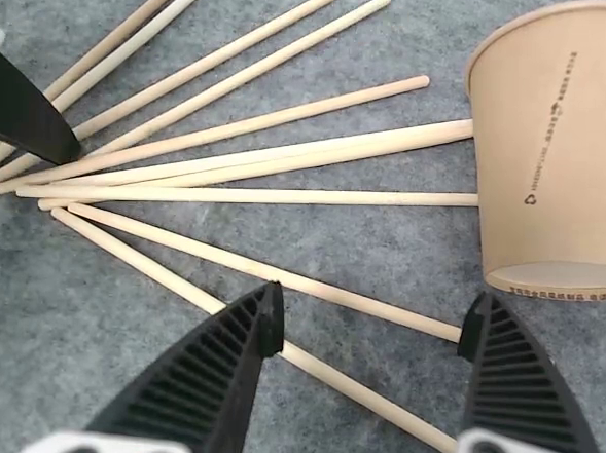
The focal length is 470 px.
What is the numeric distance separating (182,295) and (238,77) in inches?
4.12

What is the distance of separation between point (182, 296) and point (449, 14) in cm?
18.9

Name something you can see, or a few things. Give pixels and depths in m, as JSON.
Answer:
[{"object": "paper cup", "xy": [556, 142], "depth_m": 0.139}]

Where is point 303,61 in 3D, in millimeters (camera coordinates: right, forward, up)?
(0, 223, 80)

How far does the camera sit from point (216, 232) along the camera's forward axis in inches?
7.37

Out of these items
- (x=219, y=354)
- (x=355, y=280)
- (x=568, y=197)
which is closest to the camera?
(x=219, y=354)

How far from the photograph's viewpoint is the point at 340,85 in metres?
0.217

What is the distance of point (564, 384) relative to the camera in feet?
0.322

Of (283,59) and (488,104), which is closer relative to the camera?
(488,104)

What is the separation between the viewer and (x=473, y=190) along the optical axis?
19.6 cm

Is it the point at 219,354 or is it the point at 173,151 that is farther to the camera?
the point at 173,151

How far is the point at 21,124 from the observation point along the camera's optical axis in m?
0.163

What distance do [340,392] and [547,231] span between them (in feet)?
0.279

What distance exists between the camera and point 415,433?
0.512 ft

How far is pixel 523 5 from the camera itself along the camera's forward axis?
0.786ft

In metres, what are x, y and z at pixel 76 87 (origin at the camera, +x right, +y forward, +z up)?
(-0.103, 0.213, 0.063)

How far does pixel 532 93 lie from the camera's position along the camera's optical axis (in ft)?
0.482

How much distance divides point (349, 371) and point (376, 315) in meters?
0.022
